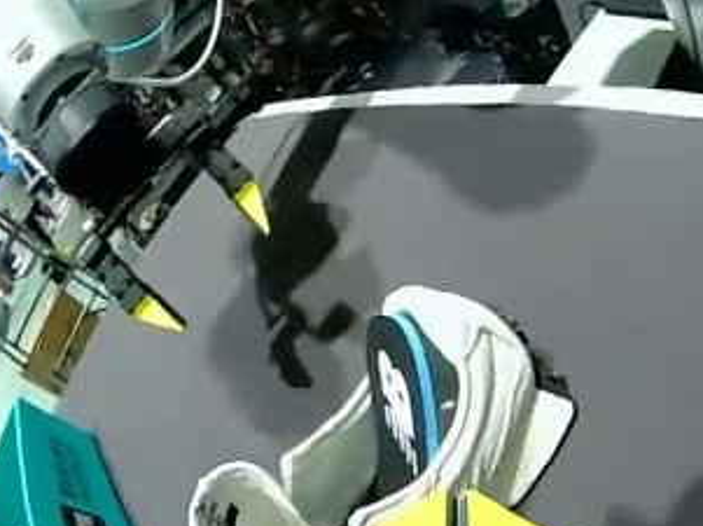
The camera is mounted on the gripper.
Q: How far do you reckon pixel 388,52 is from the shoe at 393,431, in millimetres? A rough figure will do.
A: 2731
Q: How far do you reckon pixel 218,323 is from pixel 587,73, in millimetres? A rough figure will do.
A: 758
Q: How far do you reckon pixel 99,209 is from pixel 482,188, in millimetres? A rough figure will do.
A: 323
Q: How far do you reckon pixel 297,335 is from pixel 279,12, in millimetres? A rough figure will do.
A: 2583
